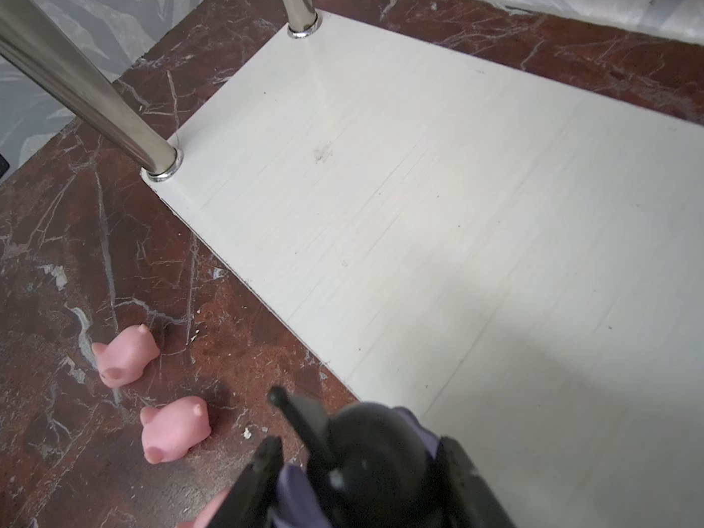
the black-and-lilac horned figurine at (371, 472) depth from viewpoint:
7 cm
the spot at pixel (426, 266) depth value:
17 cm
distant one of the spot at pixel (274, 349), the spot at pixel (630, 235):
The spot at pixel (274, 349)
range delta the spot at pixel (245, 8) minus the spot at pixel (324, 497):
39 cm
the spot at pixel (170, 516) depth estimate:
22 cm
the spot at pixel (94, 240) camera range:
35 cm
